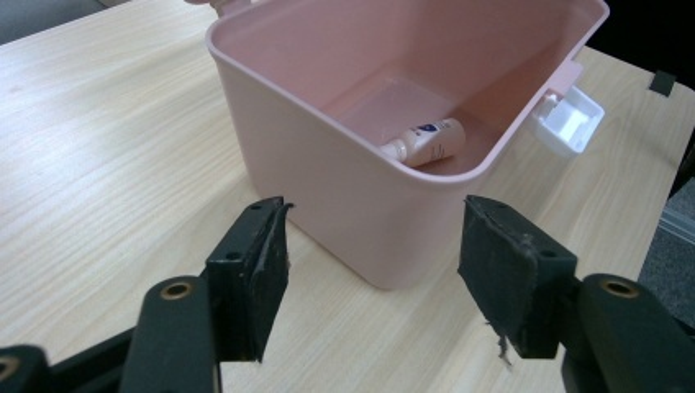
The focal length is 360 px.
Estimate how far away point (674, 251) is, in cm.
111.9
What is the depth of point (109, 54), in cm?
37.3
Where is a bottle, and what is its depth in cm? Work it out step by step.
Position in the image: (428, 143)
Edges: (418, 126), (428, 160)
Size in the image = √((428 − 418)² + (160 − 126)²) = 35 px
Actual size ≈ 2.9 cm
Distance = focal length × actual size ÷ size in the image = 360 × 2.9 ÷ 35 = 29.8 cm
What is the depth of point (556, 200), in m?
0.30
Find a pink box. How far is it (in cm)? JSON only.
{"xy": [343, 71], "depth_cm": 30.9}
